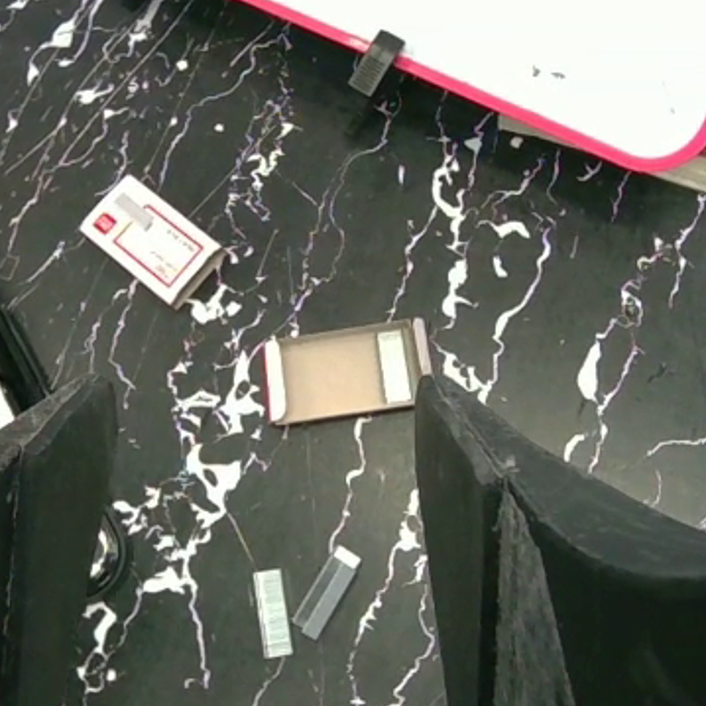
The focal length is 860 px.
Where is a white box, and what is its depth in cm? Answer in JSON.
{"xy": [148, 236], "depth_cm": 43.0}
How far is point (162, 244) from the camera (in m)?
0.427
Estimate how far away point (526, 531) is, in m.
0.079
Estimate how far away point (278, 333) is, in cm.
41.2
